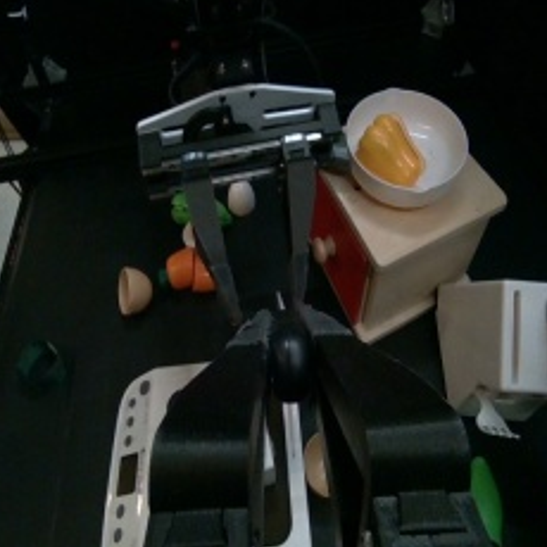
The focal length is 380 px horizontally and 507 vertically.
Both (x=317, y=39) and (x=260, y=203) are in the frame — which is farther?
(x=317, y=39)

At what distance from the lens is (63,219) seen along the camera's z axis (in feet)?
1.721

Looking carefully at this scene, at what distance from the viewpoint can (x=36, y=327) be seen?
1.436 ft

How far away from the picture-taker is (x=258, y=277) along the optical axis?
0.464 meters

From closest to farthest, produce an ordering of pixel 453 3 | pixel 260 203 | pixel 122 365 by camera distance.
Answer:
1. pixel 122 365
2. pixel 260 203
3. pixel 453 3

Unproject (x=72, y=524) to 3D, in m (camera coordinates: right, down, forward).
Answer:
(-0.182, 0.170, 0.329)

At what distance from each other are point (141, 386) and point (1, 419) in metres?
0.155

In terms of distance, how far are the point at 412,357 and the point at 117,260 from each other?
372mm

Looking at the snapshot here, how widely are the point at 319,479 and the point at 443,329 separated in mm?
174

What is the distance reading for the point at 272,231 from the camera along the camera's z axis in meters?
0.501

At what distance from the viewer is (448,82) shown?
2.061 ft

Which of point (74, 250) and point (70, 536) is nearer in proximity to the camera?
point (70, 536)

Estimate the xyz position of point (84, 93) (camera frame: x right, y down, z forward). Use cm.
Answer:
(-34.7, -24.7, 67.9)

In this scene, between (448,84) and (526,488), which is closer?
(526,488)

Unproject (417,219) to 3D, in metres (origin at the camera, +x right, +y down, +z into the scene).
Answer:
(0.134, -0.037, 0.349)

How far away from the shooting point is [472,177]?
0.375m

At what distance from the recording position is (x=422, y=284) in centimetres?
38.6

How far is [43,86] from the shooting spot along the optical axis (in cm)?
66.1

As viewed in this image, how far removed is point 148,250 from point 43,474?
0.225 m

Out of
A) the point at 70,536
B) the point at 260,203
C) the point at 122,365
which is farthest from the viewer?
the point at 260,203

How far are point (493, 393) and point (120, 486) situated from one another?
1.087 ft

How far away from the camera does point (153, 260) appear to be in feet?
1.582

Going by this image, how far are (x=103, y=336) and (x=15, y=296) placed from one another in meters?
0.137
